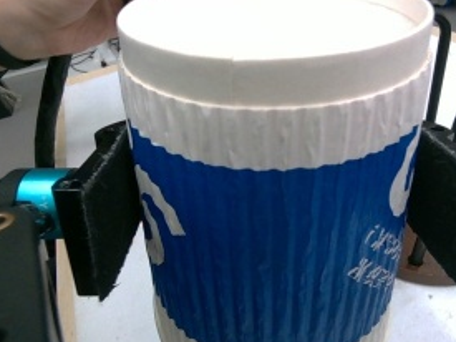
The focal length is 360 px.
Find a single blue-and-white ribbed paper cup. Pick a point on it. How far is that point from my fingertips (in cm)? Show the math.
Where the fingertips would meet: pixel (269, 181), depth: about 11.2 cm
Single blue-and-white ribbed paper cup: pixel (274, 168), depth: about 6.4 cm
Forward = object depth - fingertip depth = 6.4 - 11.2 = -4.8 cm
Right of the fingertips: about -0.3 cm
Down from the fingertips: about -0.5 cm
Straight-line distance = sqrt(forward^2 + right^2 + down^2) = sqrt((-4.8)^2 + (-0.3)^2 + (-0.5)^2) = 4.8 cm
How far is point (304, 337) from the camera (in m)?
0.082
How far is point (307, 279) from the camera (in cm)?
7.5
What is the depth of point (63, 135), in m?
0.409
